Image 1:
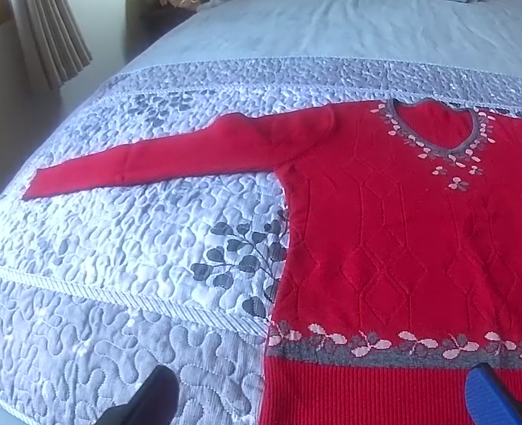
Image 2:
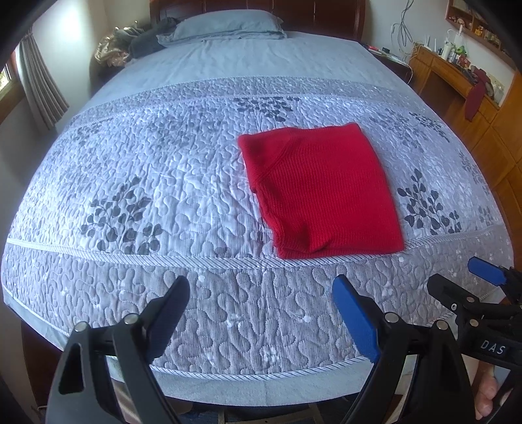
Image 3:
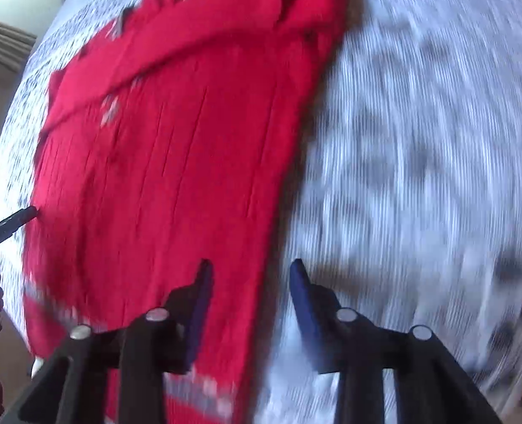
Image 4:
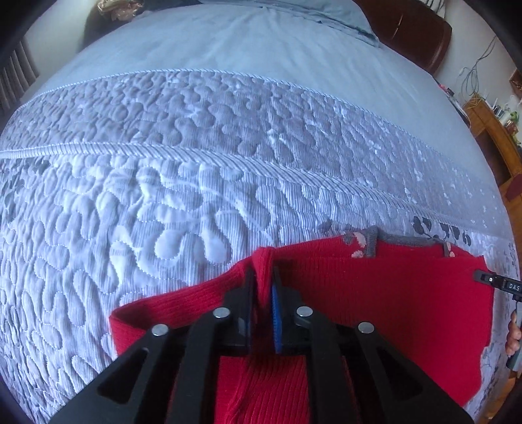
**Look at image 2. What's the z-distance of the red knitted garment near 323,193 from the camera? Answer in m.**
0.301 m

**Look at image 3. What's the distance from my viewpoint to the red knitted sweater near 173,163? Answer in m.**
0.191 m

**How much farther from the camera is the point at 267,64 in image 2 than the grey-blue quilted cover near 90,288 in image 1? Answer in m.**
0.273 m

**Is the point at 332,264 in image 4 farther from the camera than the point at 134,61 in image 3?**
No

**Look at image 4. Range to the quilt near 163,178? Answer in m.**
0.142 m

